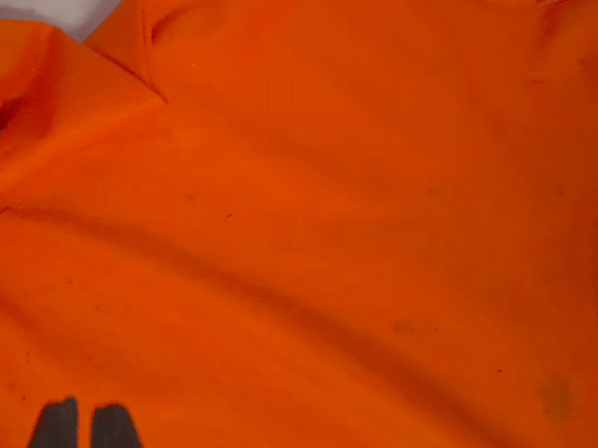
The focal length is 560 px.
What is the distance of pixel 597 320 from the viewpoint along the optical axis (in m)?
0.397

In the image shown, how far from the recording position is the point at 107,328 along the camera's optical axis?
268 millimetres

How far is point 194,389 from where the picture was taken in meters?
0.286

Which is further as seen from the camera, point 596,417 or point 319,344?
point 596,417

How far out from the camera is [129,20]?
0.253 metres

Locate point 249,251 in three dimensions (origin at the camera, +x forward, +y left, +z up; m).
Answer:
(0.301, 0.026, -0.013)

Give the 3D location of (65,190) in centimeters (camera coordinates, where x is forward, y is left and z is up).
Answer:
(25.6, 10.9, 1.3)

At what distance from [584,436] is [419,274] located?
11.8 cm

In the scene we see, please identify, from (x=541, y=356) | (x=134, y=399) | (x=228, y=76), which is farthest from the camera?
(x=541, y=356)

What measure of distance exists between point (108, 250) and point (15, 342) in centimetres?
5.8

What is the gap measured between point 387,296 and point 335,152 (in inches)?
2.88

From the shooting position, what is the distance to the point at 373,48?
334 millimetres

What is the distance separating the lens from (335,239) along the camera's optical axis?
323mm

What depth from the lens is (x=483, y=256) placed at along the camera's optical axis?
0.364 metres

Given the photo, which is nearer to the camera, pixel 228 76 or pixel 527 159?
pixel 228 76

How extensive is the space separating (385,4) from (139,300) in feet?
0.667

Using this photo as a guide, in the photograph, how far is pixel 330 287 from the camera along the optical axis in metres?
0.321

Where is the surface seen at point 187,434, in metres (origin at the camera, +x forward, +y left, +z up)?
(0.285, 0.054, -0.092)

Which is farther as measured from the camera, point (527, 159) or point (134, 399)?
point (527, 159)

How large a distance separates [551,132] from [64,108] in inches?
11.15

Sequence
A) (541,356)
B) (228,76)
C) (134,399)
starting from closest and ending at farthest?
(134,399), (228,76), (541,356)

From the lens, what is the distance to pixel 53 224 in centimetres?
25.0

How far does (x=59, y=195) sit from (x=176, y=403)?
0.107 metres
